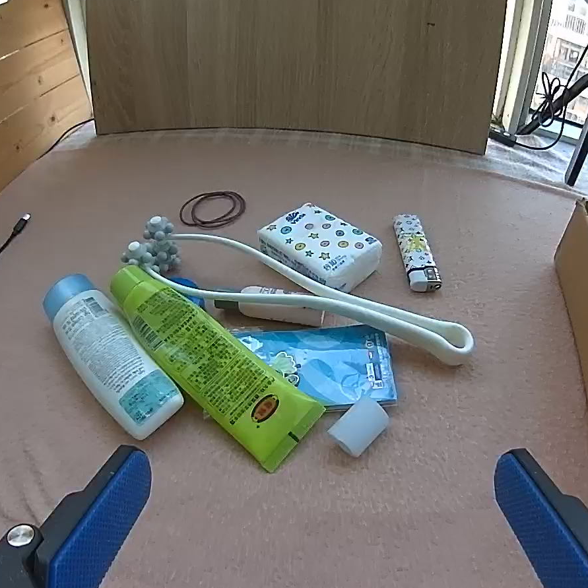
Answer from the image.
From the viewpoint of this photo, the green tube is 21.7 cm away.
The real width of the green tube is roughly 4.2 cm.
From the lens, the curved white massager handle @ <445, 340> is about 24.4 cm away.
